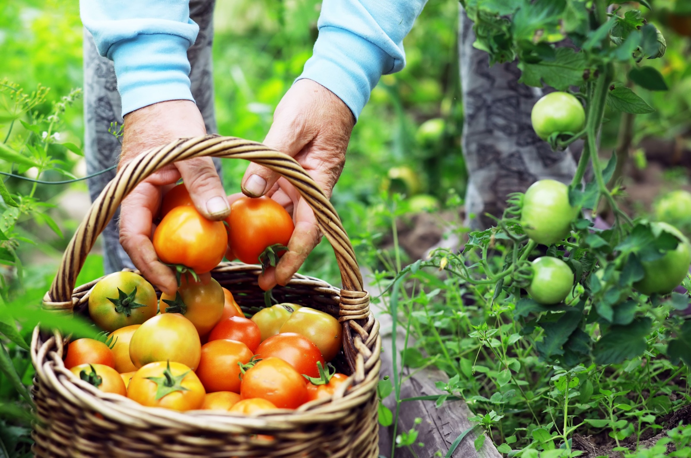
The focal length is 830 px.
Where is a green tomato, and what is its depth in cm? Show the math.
Position in the image: (547, 211)
Edge pixels: (546, 244), (548, 180)
Apparent span = sqrt((548 - 546)**2 + (244 - 180)**2) = 64 px
True span ~ 5.5 cm
Depth = focal length * true span / apparent span = 830 * 5.5 / 64 = 71.3 cm
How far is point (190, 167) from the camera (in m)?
0.808
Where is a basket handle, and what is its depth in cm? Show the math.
Position in the image: (209, 149)
Edge pixels: (88, 212), (337, 215)
Apparent span = sqrt((337 - 88)**2 + (215 - 212)**2) = 249 px
True span ~ 22.9 cm
Depth = focal length * true span / apparent span = 830 * 22.9 / 249 = 76.3 cm
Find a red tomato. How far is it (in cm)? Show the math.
Position in the image: (190, 240)
Edge pixels: (156, 229), (224, 251)
Apparent span = sqrt((224 - 156)**2 + (251 - 229)**2) = 71 px
True span ~ 6.8 cm
Depth = focal length * true span / apparent span = 830 * 6.8 / 71 = 79.5 cm
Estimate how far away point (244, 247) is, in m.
0.847
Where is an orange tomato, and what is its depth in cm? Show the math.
Position in the image: (166, 386)
Edge pixels: (130, 382), (205, 392)
Apparent span = sqrt((205 - 130)**2 + (392 - 382)**2) = 76 px
True span ~ 6.7 cm
Depth = focal length * true span / apparent span = 830 * 6.7 / 76 = 73.2 cm
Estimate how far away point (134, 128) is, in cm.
87.0
